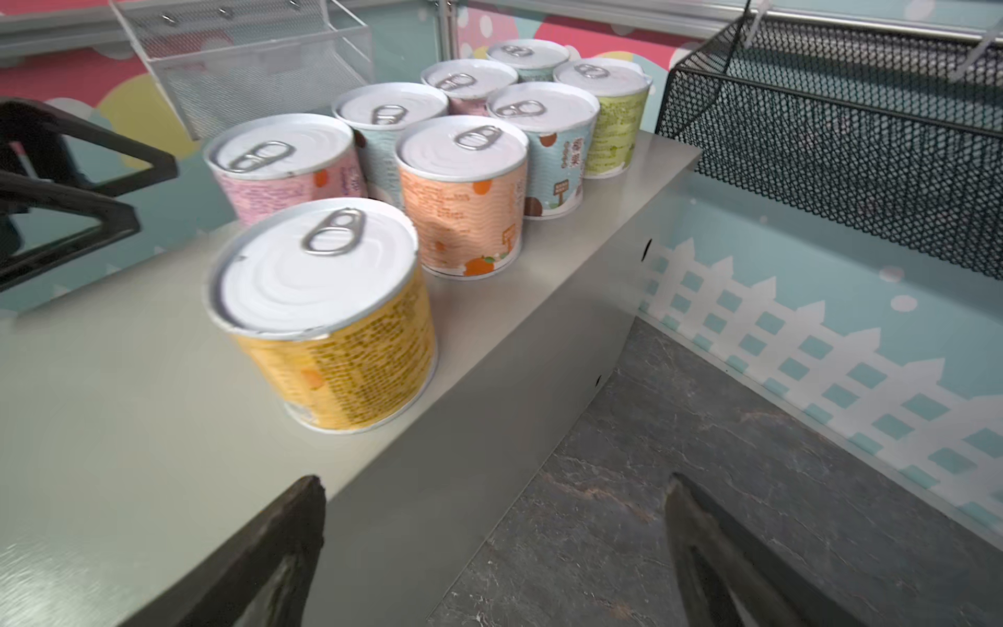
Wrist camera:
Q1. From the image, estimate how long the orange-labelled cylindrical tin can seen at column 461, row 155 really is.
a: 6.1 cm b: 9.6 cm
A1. b

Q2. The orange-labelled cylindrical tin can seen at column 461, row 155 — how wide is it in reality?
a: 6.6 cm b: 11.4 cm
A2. a

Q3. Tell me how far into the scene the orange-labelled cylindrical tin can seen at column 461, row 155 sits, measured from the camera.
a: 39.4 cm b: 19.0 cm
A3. b

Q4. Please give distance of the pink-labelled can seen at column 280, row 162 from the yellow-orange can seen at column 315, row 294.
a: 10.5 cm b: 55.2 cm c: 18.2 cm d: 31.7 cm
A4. a

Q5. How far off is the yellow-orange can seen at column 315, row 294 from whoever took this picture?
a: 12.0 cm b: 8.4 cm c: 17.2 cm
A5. a

